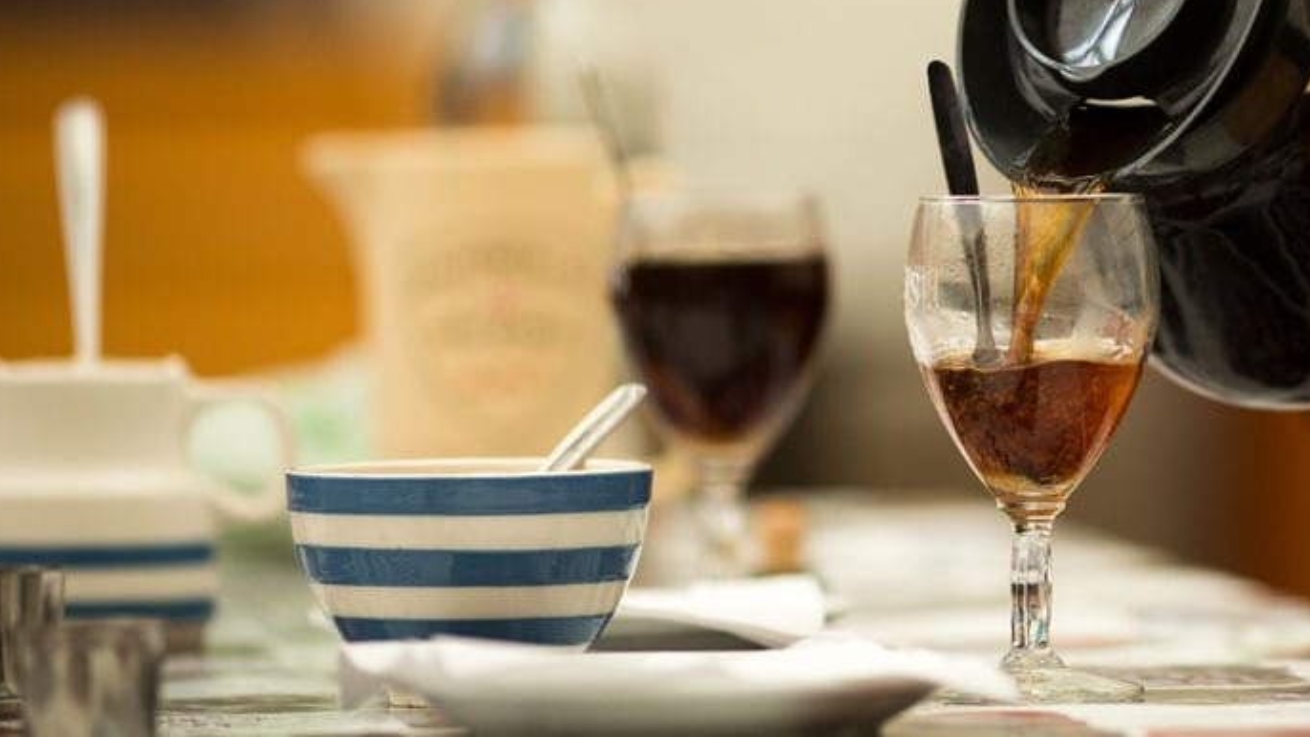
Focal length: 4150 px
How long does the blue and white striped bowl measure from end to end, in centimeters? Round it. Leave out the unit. 9
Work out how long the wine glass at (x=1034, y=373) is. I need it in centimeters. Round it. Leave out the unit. 14
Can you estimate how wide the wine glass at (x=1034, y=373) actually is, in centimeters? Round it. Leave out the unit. 6
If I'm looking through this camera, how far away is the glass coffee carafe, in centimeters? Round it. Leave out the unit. 117
